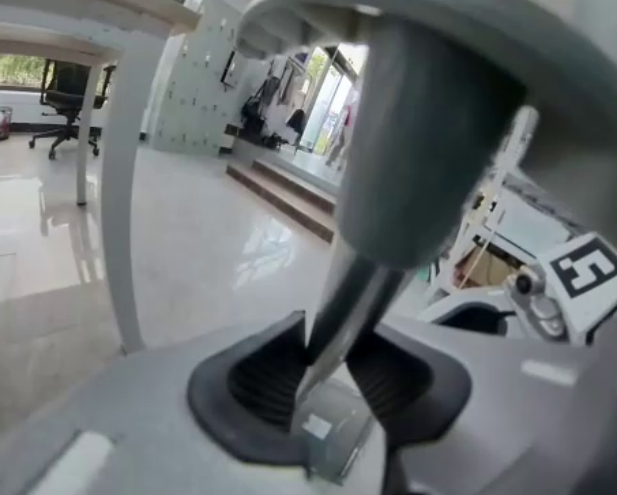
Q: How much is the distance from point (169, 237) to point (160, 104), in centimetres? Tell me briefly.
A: Taking depth into account, point (169, 237) and point (160, 104) are 180.8 centimetres apart.
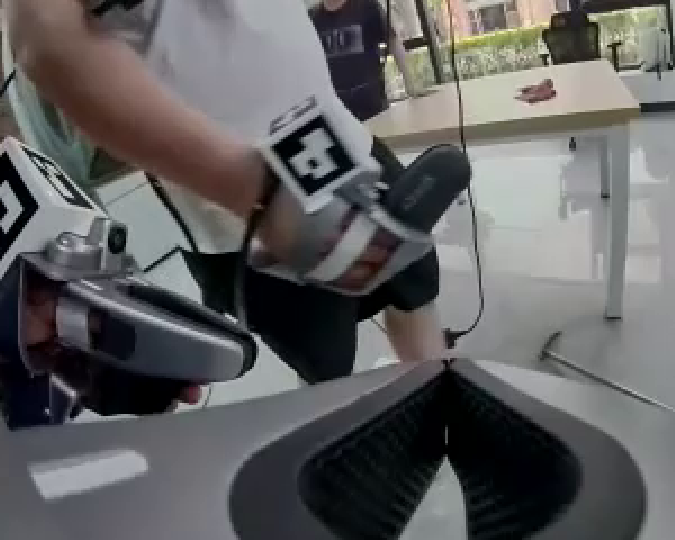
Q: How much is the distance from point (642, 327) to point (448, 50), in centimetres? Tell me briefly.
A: Taking depth into account, point (642, 327) and point (448, 50) are 353.8 centimetres apart.
